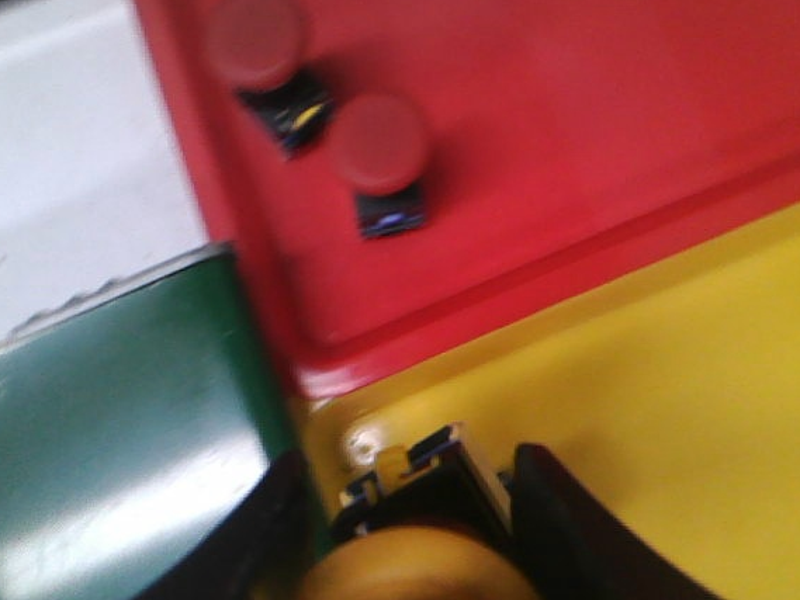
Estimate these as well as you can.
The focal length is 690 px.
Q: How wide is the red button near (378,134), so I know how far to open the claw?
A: ~0.035 m.
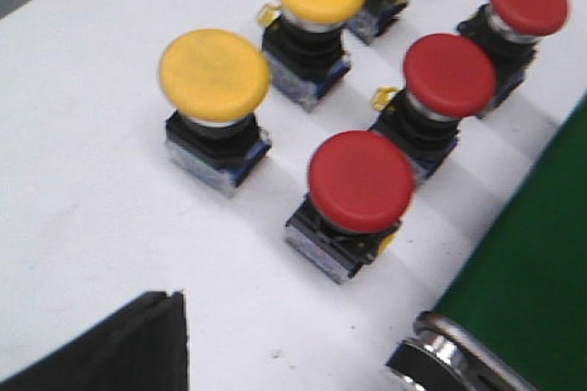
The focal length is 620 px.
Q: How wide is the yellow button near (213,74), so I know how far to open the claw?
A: ~0.038 m.
